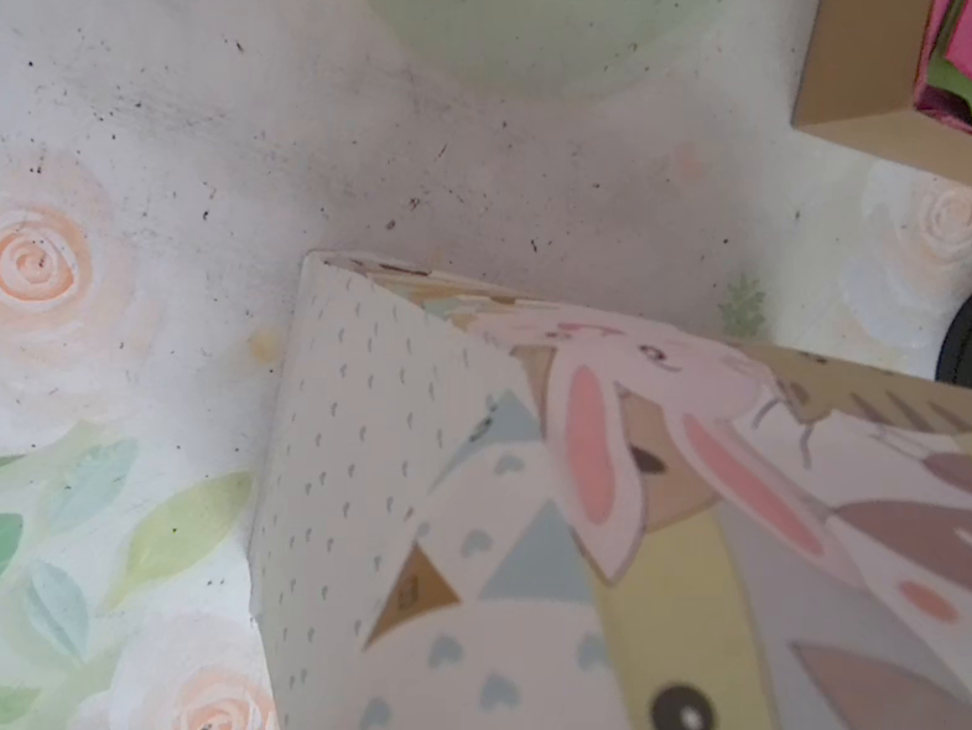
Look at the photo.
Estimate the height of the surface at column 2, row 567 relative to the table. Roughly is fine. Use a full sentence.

The surface at column 2, row 567 is 0 cm above the table.

